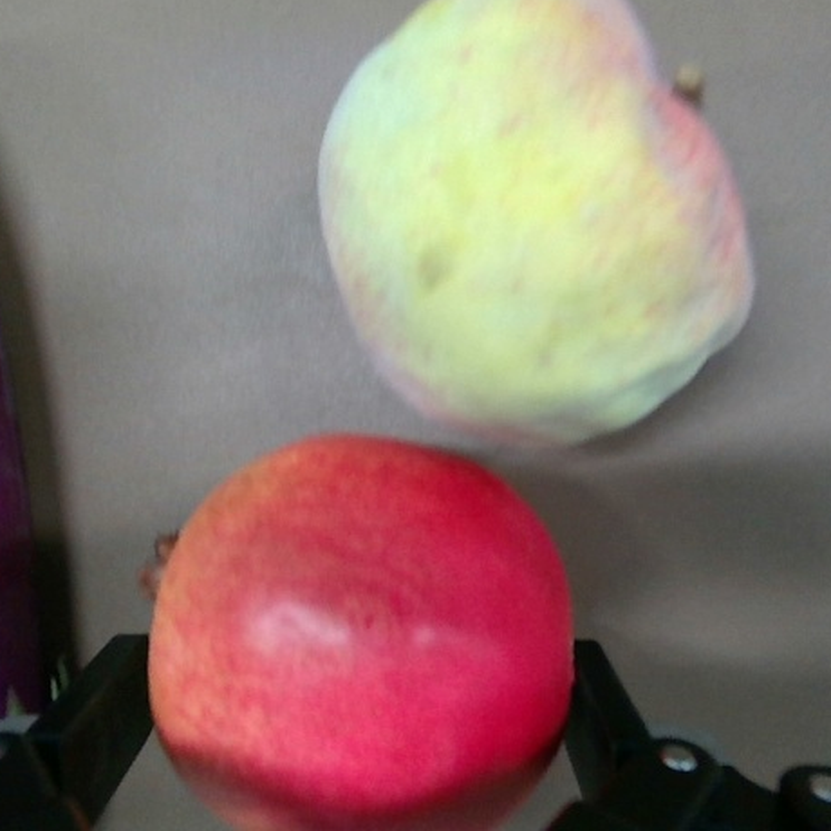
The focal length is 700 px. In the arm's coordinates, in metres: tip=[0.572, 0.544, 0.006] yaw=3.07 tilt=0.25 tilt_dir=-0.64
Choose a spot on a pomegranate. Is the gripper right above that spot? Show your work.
Pomegranate: at (362, 633)
Spot straight below the gripper: (365, 654)
Offset right in the picture ~ 0.015 m
Offset up in the picture ~ 0.023 m
Picture right, in the arm's axes = (cos(yaw), sin(yaw)) = (cos(3.07), sin(3.07)) = (-0.997, 0.072)
Picture up, in the arm's axes = (-sin(yaw), cos(yaw)) = (-0.072, -0.997)
Move = offset right * picture right + offset up * picture up = 0.015 * (-0.997, 0.072) + 0.023 * (-0.072, -0.997) = (-0.017, -0.022) m
New position = tip + move = (0.572, 0.544) + (-0.017, -0.022) = (0.555, 0.522) m
Length of the move = sqrt((-0.017)**2 + (-0.022)**2) = 0.028 m
Lined up (within 0.02 m)? 0.028 >= 0.02, so no
